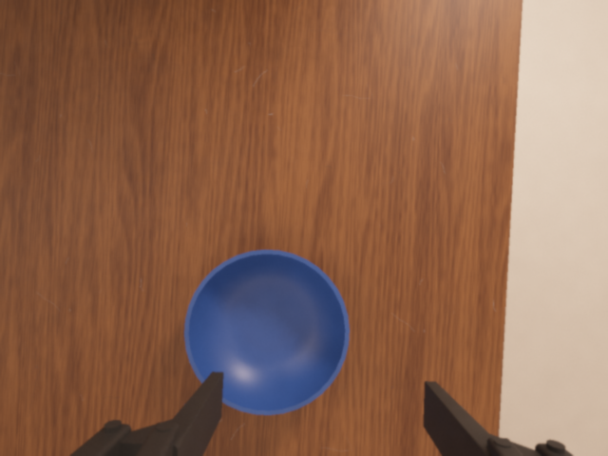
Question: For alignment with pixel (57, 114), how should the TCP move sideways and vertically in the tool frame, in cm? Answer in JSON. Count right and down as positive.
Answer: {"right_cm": -20.4, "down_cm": -16.8}

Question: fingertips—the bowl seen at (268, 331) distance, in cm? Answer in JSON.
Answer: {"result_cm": 12.9}

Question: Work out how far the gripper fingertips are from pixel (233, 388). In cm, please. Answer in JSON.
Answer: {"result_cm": 12.7}

